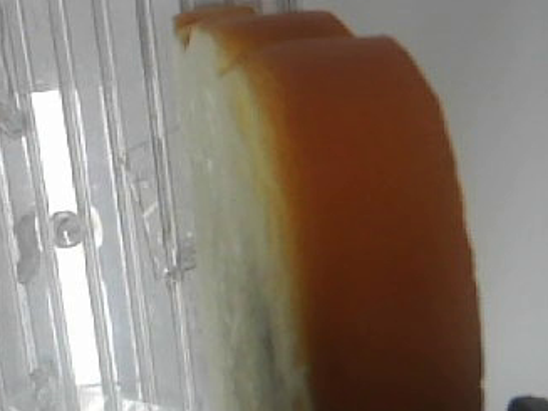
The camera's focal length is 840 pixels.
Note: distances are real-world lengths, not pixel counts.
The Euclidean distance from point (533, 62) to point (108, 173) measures 114 millimetres.
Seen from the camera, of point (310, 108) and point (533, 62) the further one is point (533, 62).
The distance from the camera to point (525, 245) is 226 millimetres.
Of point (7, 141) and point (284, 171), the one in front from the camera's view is point (284, 171).
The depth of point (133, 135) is 222 millimetres.
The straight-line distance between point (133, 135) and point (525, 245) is 109 millimetres.
